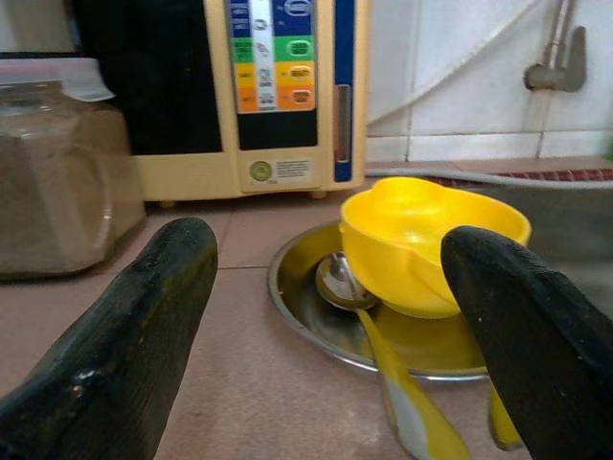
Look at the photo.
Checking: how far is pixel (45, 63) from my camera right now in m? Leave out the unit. 0.241
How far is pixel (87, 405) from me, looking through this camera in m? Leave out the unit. 0.052
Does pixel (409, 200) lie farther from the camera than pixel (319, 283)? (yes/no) yes
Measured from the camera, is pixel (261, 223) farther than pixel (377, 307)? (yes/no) yes
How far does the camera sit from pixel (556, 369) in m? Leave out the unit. 0.065
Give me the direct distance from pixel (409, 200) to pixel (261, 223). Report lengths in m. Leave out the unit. 0.140
